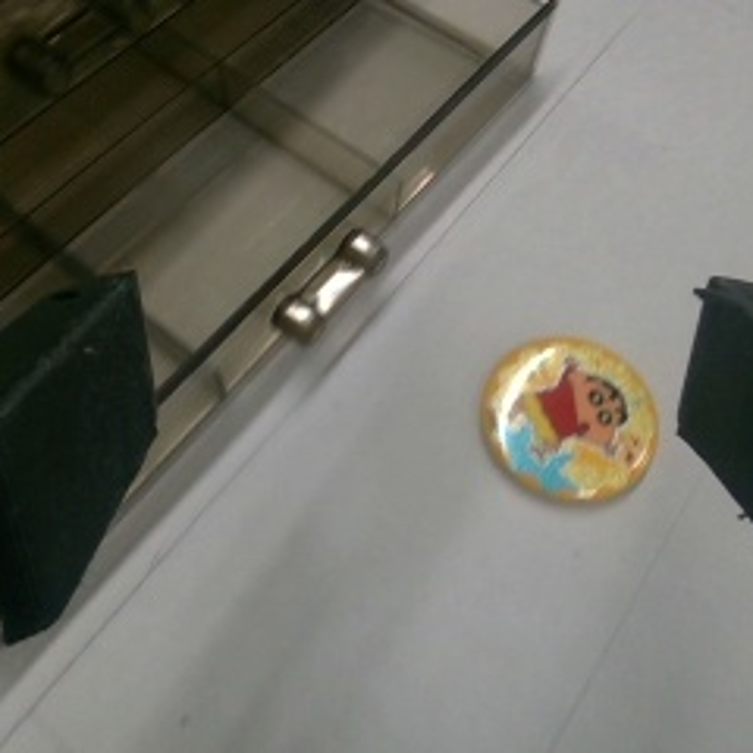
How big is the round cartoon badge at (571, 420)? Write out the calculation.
True size ~ 4.2 cm
Endpoints: (484, 420), (657, 420)
Apparent size = 657 - 484 = 173 px
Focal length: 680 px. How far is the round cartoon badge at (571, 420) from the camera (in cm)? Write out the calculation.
Distance from the camera = focal length * true size / apparent size = 680 * 4.2 / 173 = 16.5 cm
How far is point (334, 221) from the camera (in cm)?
16.0
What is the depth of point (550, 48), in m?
0.230
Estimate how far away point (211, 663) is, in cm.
14.5
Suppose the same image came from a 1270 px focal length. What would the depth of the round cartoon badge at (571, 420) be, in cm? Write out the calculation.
Distance from the camera = focal length * true size / apparent size = 1270 * 4.2 / 173 = 30.8 cm
